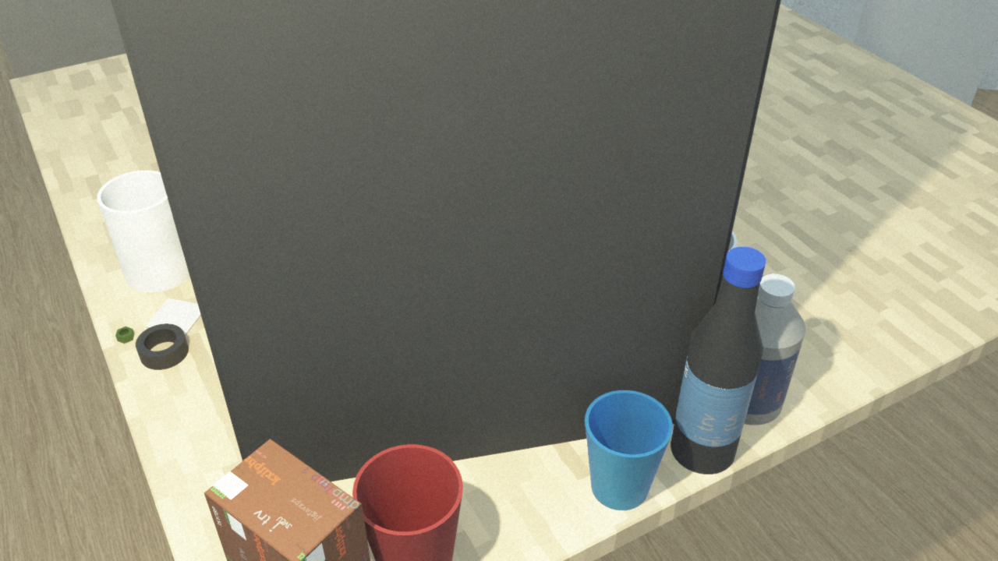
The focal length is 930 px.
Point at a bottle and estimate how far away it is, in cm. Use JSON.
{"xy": [720, 370], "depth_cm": 75.9}
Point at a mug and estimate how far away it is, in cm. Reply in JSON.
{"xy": [143, 231], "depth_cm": 98.1}
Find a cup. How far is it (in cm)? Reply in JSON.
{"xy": [410, 503], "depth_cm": 76.8}
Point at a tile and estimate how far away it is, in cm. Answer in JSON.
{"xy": [177, 315], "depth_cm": 100.3}
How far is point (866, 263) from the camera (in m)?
1.07
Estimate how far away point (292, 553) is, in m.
0.61
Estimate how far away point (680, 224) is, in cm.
72.6
